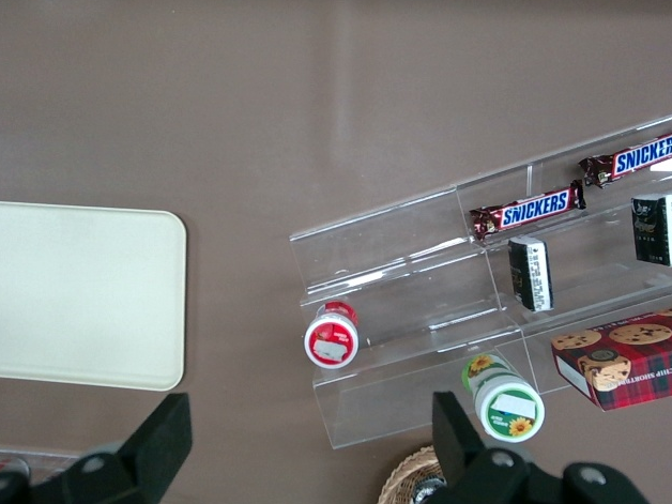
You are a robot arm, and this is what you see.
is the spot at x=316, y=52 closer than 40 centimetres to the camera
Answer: Nope
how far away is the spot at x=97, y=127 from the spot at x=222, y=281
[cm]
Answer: 27.4
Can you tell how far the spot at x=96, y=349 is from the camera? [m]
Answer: 0.633
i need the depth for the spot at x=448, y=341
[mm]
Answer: 561
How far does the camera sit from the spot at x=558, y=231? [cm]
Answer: 55.4
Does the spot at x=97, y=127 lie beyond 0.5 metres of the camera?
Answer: Yep
